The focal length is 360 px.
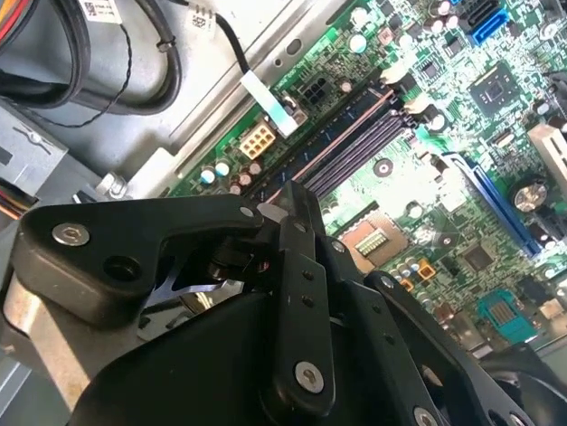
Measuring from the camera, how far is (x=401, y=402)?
64 millimetres

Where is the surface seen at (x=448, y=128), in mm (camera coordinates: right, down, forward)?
(95, -48, 205)

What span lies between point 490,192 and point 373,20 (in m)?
0.123

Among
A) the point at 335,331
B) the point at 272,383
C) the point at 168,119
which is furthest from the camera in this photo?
the point at 168,119

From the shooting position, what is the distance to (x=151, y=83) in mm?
200

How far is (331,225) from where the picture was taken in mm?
233

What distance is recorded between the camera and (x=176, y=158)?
215mm

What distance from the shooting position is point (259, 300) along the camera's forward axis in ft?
0.282

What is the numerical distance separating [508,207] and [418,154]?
0.227 ft

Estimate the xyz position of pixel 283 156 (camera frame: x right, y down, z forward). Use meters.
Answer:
(0.000, -0.032, 0.202)

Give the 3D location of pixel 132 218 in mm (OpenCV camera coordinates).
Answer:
(-35, 1, 83)

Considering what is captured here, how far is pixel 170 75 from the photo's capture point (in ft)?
0.631

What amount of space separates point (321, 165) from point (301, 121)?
1.21 inches

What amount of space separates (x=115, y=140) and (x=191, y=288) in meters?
0.151

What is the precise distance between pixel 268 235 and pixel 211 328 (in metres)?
0.046

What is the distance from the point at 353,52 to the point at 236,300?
0.490 ft

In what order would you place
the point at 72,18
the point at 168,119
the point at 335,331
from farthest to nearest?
the point at 168,119 → the point at 72,18 → the point at 335,331

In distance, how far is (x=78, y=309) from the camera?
0.065 m

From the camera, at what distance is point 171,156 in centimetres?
21.0

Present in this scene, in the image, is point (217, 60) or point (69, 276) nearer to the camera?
point (69, 276)

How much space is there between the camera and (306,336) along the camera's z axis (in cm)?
7.1

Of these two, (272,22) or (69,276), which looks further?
(272,22)

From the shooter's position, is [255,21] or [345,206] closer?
[255,21]
